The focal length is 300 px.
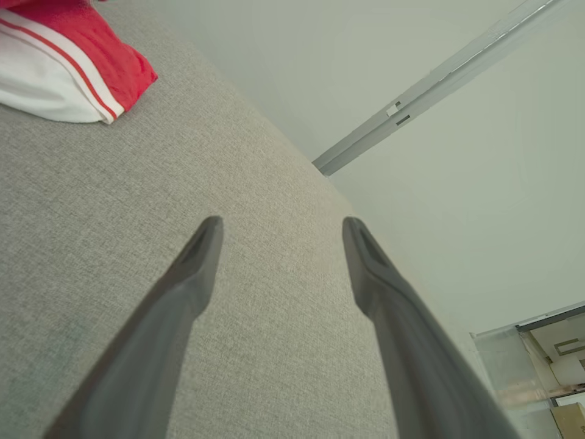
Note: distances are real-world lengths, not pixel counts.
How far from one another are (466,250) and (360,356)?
0.86 metres

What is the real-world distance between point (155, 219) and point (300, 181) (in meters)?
0.22

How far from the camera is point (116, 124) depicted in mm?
201

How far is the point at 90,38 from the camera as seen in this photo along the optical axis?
0.17m

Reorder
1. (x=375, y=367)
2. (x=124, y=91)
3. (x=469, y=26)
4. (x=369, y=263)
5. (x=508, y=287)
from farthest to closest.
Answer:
(x=508, y=287) → (x=469, y=26) → (x=375, y=367) → (x=124, y=91) → (x=369, y=263)

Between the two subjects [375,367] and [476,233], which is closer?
[375,367]

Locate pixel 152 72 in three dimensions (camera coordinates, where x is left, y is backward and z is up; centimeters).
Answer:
(10.8, -21.7, 11.4)

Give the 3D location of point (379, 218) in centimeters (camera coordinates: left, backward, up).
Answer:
(-26.8, -94.1, 0.4)

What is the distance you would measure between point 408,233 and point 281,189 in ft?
2.45

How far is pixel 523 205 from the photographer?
2.816 feet

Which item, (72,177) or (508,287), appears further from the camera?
(508,287)

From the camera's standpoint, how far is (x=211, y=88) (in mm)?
329

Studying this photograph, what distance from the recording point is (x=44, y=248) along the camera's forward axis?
0.14 meters

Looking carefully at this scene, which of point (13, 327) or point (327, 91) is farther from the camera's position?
point (327, 91)

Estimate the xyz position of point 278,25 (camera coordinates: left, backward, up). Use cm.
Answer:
(3.0, -61.3, 41.3)

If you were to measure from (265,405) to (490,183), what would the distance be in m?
0.87

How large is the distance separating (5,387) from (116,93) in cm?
17.8

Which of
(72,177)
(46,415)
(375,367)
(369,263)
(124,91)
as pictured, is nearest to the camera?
(369,263)

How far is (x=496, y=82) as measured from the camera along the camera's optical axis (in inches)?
26.12

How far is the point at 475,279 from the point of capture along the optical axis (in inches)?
42.06

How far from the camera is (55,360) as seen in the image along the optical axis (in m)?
0.12

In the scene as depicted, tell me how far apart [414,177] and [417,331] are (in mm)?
841

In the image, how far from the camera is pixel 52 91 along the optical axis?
16.0 centimetres
